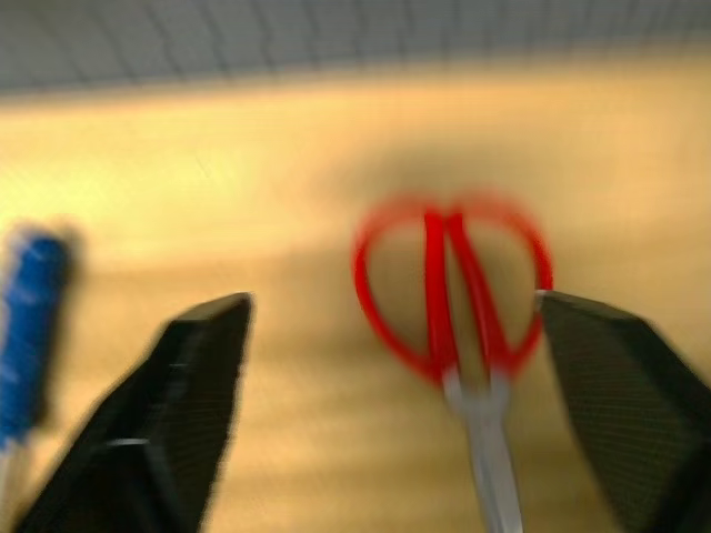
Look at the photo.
Of the surface at column 188, row 144 and the surface at column 197, row 281, the one farther from the camera is the surface at column 188, row 144.
In the comparison between the surface at column 447, row 277 and the surface at column 570, row 398, the closer to the camera is the surface at column 570, row 398.
The z-distance from the camera to the surface at column 437, row 23 is 23.8 cm.
The surface at column 133, row 209 appears at a camera distance of 20.7 cm.
A straight line from the surface at column 102, row 283 to the surface at column 447, row 277 would be 15.2 cm long.
The z-distance from the camera to the surface at column 102, row 283 is 19.1 cm.
In the real scene, the surface at column 197, row 281 and the surface at column 437, row 23 are separated by 18.7 cm, point to point.
